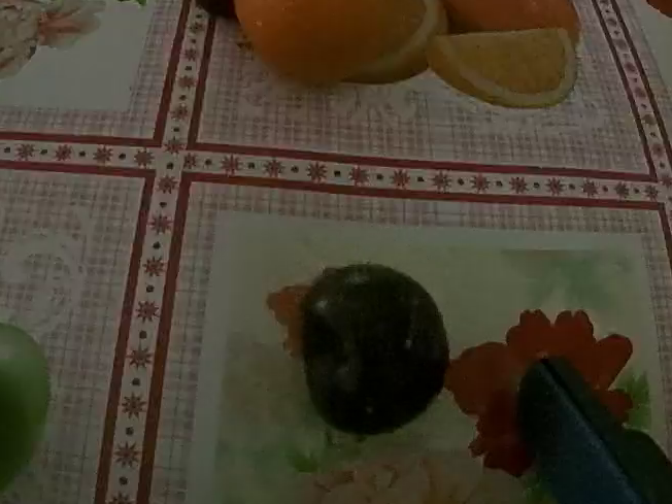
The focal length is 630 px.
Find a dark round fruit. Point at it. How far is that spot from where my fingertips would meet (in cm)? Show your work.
Where the fingertips would meet: at (251, 343), depth ≈ 13.1 cm
Dark round fruit: at (373, 335), depth ≈ 9.7 cm
Forward = object depth − fingertip depth = 9.7 − 13.1 = -3.4 cm
Right of the fingertips ≈ 1.9 cm
Down from the fingertips ≈ -1.0 cm
Distance = √(forward² + right² + down²) = √((-3.4)² + 1.9² + (-1.0)²) = 4.0 cm
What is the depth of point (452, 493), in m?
0.10
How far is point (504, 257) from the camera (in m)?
0.13
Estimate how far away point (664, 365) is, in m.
0.11
